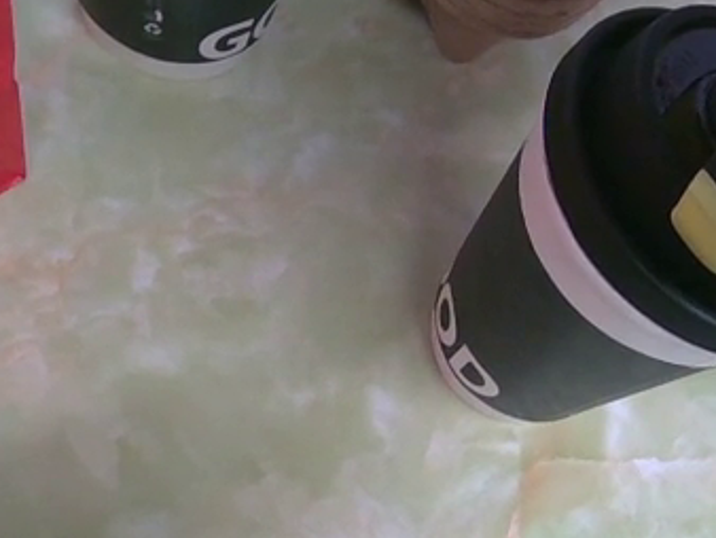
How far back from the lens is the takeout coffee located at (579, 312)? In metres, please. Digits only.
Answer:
0.18
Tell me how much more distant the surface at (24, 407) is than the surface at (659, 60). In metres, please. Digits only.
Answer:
0.06
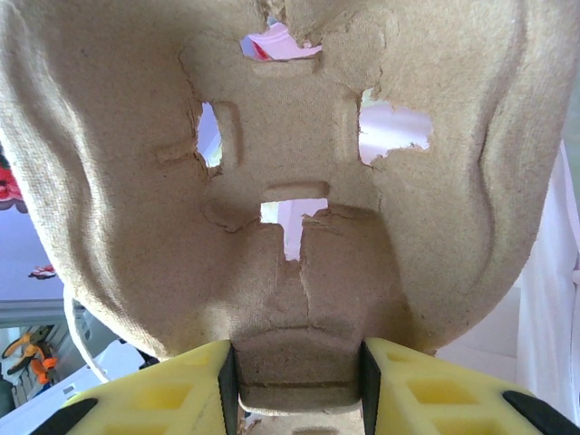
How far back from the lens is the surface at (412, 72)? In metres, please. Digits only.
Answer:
0.08
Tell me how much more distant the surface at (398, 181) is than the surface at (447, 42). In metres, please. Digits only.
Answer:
0.02
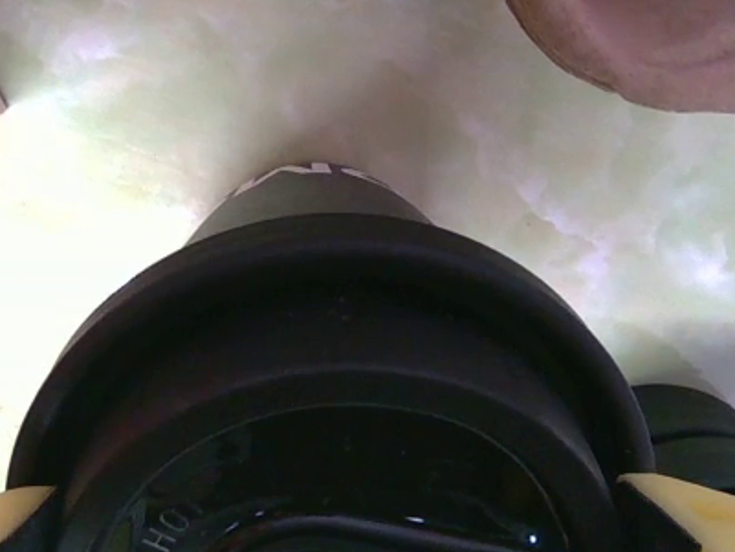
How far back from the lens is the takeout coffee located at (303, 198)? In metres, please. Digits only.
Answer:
0.14
